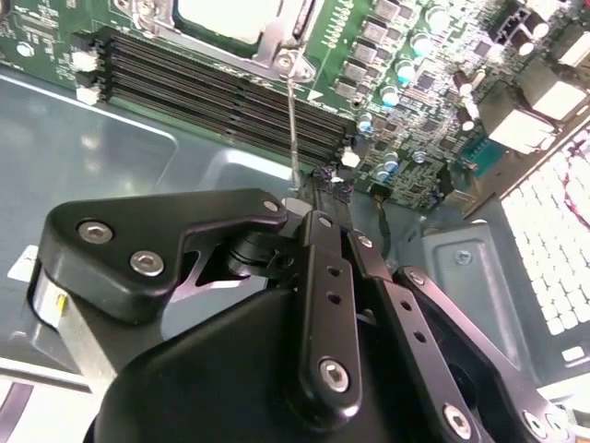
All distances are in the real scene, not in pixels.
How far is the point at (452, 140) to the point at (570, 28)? Just about 7.1 cm.
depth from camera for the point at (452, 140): 20.9 cm.
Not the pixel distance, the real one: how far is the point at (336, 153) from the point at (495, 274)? Approximately 10.4 cm.
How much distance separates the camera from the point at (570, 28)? Roughly 15.7 cm.
